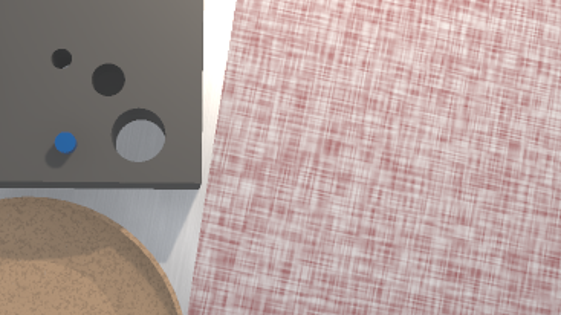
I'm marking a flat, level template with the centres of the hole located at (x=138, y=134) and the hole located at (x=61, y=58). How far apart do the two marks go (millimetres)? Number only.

85

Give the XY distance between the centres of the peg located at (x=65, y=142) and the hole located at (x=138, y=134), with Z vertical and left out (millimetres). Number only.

55

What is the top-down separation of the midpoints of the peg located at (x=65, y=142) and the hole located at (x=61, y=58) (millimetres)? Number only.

67

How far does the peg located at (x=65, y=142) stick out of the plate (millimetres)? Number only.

12

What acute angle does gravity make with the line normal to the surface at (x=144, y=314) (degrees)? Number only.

22

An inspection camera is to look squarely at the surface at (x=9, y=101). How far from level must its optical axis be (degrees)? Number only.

90

